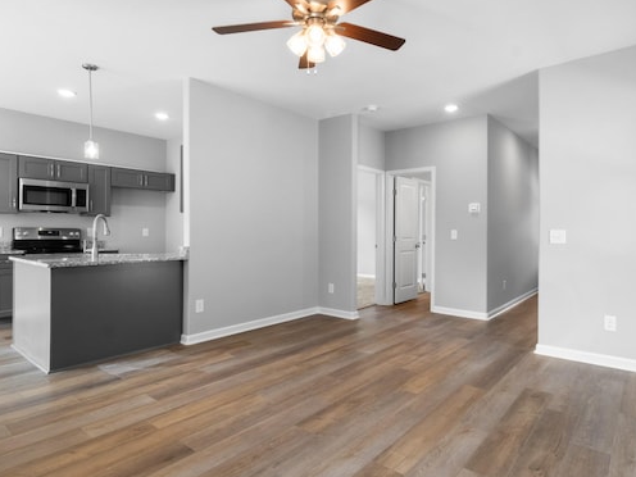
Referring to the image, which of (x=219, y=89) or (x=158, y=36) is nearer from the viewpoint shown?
(x=158, y=36)

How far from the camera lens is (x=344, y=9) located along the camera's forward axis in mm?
2378

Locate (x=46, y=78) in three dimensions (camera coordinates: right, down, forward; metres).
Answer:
(-2.73, -1.61, 4.32)

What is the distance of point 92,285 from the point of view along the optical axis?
11.8 feet

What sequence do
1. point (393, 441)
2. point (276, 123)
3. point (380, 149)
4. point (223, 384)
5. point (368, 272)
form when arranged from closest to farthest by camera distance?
point (393, 441) < point (223, 384) < point (276, 123) < point (380, 149) < point (368, 272)

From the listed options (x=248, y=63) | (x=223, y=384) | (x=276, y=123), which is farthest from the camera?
(x=276, y=123)

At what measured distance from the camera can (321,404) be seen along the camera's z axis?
2.68 meters

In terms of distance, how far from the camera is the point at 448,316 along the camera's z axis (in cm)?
537

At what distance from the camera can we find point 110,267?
373cm

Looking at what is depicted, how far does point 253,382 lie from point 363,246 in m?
7.07

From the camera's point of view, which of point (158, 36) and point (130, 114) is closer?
point (158, 36)

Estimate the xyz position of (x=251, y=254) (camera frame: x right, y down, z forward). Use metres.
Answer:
(-0.76, 0.19, 4.80)

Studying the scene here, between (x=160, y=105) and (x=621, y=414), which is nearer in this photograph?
(x=621, y=414)

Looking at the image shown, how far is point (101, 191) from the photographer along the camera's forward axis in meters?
6.09

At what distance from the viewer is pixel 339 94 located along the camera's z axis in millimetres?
4538

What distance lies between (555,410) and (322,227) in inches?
146

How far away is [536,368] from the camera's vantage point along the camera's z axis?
3267 mm

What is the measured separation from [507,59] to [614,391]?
2836mm

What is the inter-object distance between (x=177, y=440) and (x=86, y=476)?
44cm

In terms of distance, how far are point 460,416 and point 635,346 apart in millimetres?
1891

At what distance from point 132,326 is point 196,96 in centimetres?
233

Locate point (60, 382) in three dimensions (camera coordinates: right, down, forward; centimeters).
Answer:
(-194, 109, 317)

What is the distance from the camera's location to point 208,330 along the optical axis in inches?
171
